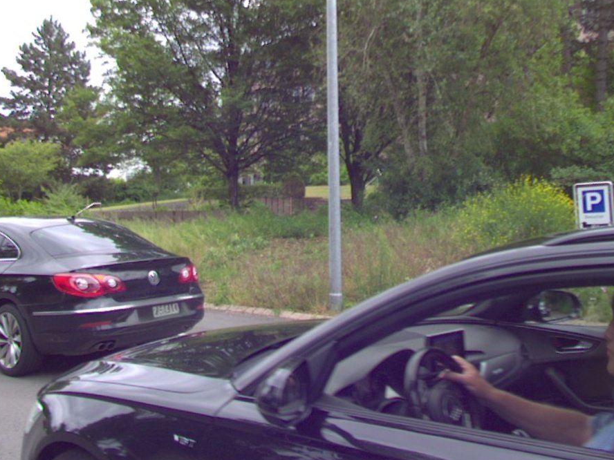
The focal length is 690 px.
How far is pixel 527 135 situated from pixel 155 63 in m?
10.2

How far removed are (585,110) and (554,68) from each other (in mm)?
1083

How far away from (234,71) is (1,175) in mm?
14843

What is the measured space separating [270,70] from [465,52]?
24.0ft

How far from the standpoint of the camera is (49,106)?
42348mm

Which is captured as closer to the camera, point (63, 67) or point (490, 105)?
point (490, 105)

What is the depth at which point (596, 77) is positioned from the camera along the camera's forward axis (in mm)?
22872

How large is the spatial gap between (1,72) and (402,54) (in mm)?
39261

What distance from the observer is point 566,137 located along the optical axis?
13.8 meters

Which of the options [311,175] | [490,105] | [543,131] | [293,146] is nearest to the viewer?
[490,105]

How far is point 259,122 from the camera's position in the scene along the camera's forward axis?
18.9 m

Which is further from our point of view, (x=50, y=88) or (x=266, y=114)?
(x=50, y=88)

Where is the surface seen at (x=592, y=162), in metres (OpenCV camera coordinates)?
(5.43, -1.27, 13.61)

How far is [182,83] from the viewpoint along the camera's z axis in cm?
1756

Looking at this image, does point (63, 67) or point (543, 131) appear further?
point (63, 67)

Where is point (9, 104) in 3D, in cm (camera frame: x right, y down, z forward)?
(-1940, -794, 4339)

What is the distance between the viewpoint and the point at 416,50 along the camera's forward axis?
1089 cm

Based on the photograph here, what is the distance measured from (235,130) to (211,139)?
1.40m

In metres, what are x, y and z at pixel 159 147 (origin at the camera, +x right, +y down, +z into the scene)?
(-3.87, -2.10, 17.75)

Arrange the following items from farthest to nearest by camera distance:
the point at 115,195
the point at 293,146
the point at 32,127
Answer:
the point at 115,195 → the point at 32,127 → the point at 293,146

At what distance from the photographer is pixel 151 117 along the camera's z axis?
759 inches

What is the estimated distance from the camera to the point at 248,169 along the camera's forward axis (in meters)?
22.9

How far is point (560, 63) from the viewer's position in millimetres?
13699
